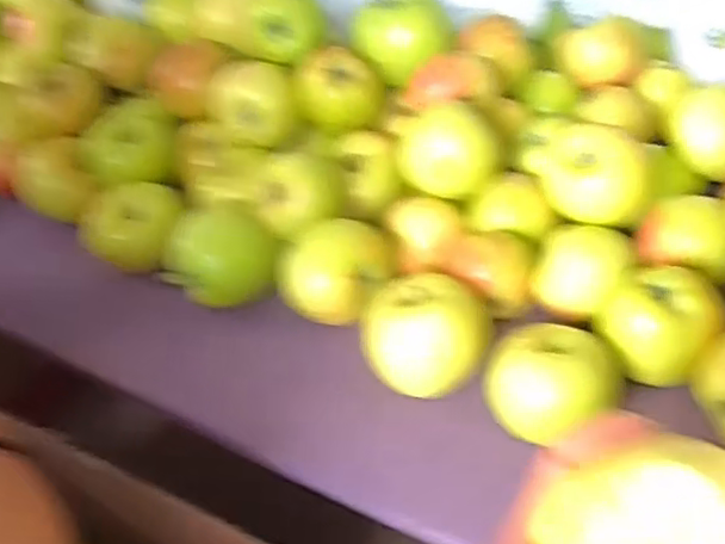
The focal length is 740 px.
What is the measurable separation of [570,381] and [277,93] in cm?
30.4

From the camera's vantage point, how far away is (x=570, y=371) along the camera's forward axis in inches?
14.61

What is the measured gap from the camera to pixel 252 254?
0.496 metres

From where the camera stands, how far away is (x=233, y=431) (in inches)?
17.46

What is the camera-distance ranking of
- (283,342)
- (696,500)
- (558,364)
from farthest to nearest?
(283,342), (558,364), (696,500)

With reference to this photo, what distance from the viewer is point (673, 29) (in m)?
0.595

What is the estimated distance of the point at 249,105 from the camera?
54.7 centimetres

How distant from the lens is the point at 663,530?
147mm

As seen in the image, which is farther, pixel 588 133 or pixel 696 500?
pixel 588 133

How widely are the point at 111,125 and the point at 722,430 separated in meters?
0.458

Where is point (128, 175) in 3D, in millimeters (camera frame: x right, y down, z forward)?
(-169, -69, 564)

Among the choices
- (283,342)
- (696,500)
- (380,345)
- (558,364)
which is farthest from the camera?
(283,342)

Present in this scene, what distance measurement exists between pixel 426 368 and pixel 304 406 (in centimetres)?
9.3

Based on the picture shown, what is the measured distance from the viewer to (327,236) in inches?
18.64

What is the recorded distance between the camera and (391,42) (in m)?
0.552

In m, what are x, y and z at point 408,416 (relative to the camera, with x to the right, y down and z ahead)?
(0.029, 0.091, 0.458)

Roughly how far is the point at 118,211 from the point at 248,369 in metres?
0.141

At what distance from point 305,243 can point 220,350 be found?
4.13 inches

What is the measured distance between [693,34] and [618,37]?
8.8cm

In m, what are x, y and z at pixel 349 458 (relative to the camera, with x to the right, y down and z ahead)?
(-0.007, 0.110, 0.436)

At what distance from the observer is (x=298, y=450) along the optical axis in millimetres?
437

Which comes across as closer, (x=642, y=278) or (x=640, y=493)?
(x=640, y=493)

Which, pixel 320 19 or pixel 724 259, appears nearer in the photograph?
pixel 724 259
